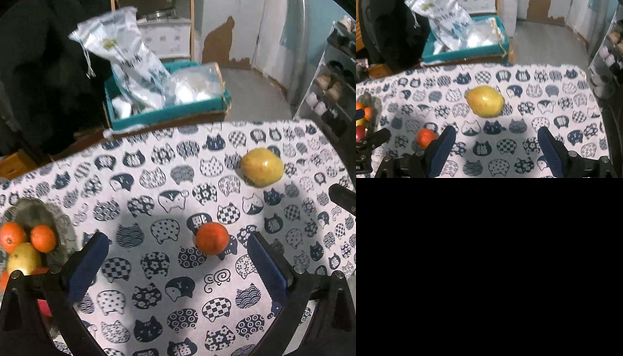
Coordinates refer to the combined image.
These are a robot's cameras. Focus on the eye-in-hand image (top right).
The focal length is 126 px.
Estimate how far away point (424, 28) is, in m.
0.458
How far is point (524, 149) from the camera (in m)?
0.235
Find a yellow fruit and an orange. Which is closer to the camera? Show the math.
Yellow fruit: at (485, 104), depth ≈ 23.8 cm
Orange: at (426, 137), depth ≈ 21.0 cm
Depths: 21.0 < 23.8
Answer: orange
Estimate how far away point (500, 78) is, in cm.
31.7
